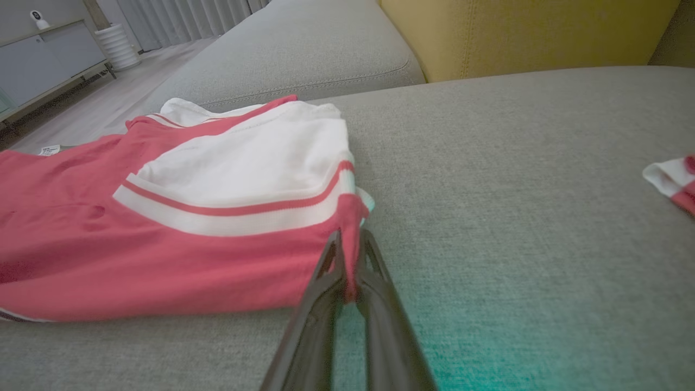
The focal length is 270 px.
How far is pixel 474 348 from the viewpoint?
9.0 cm

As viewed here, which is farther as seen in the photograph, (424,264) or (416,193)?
(416,193)

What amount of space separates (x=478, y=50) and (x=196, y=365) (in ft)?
1.498

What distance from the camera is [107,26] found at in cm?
246.7

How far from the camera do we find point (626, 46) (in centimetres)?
33.9

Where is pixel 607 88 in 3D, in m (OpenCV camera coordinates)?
(0.217, -0.108, 0.213)

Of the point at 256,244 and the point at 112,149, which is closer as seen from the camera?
the point at 256,244

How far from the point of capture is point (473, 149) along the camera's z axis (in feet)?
0.543

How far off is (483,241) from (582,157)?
0.092 metres

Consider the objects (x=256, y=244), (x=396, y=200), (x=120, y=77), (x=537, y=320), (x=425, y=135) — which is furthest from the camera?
(x=120, y=77)

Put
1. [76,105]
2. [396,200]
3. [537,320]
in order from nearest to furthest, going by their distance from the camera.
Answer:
[537,320], [396,200], [76,105]

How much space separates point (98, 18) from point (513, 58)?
3.685 metres

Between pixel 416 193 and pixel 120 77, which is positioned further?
pixel 120 77

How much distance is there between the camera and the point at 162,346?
10.6 centimetres

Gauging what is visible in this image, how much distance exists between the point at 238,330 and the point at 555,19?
1.540 feet

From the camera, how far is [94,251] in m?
0.129

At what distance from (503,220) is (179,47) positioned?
3.919 m

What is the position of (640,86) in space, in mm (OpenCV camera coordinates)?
(248, -111, 212)

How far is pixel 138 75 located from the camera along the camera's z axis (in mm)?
2297

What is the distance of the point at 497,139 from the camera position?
17.0cm

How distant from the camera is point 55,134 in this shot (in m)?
1.560

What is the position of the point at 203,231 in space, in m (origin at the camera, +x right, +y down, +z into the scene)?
(-0.067, 0.007, 0.124)

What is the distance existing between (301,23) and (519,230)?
2.498ft
